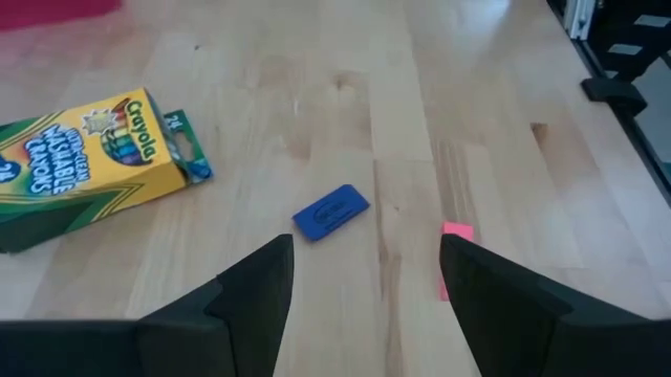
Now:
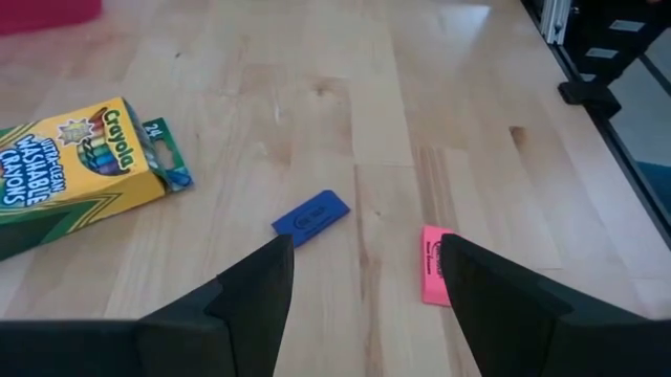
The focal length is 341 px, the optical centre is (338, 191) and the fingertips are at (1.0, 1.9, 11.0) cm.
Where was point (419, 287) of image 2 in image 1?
[439, 284]
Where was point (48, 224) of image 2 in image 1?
[73, 213]
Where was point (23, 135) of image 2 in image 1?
[49, 125]
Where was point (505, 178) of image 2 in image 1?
[527, 175]
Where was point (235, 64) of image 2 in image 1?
[253, 57]
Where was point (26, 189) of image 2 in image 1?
[52, 177]
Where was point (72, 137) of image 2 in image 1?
[96, 127]
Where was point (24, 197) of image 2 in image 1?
[51, 186]
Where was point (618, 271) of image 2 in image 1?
[641, 273]
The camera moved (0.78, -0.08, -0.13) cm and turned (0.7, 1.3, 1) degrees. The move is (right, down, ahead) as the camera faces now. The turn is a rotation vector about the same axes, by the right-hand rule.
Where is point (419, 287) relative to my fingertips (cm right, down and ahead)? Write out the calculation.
Match in image 1: (439, 284)
Lens distortion: small
Corrected for the turn = (439, 284) rotated by (-0.7, -1.3, -1) degrees = (433, 286)
Disparity in x = 433 − 419 = 14 px
Pixels from centre = 433 − 338 = 95 px
Depth = (focal length × move right − pixels from centre × move ahead) / disparity = (341 × 0.78 − 95 × (-0.13)) / 14 = (265.98 − (-12.35)) / 14 = 278.33 / 14 = 19.9 cm
Right of the camera = (x − centre x) × depth / focal length = (419 − 338) × 19.9 / 341 = 4.7 cm
Down from the camera = (y − centre y) × depth / focal length = (287 − 191) × 19.9 / 341 = 5.6 cm
Offset = (right, down, depth) − fingertips = (4.7, 5.6, 19.9) − (1.0, 1.9, 11.0) = (3.7, 3.7, 8.9) cm
Would the fingertips close on that exact spot? no
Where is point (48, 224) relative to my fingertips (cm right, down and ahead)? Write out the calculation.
Match in image 1: (73, 213)
Lens distortion: small
Corrected for the turn = (73, 213) rotated by (-0.7, -1.3, -1) degrees = (61, 222)
Disparity in x = 61 − 48 = 13 px
Pixels from centre = 61 − 338 = -277 px
Depth = (focal length × move right − pixels from centre × move ahead) / disparity = (341 × 0.78 − (-277) × (-0.13)) / 13 = (265.98 − 36.01) / 13 = 229.97 / 13 = 17.7 cm
Right of the camera ≈ -15.3 cm
Down from the camera ≈ 1.8 cm
Offset = (right, down, depth) − fingertips = (-15.3, 1.8, 17.7) − (1.0, 1.9, 11.0) = (-16.3, -0.1, 6.7) cm
Would the fingertips close on that exact spot? no
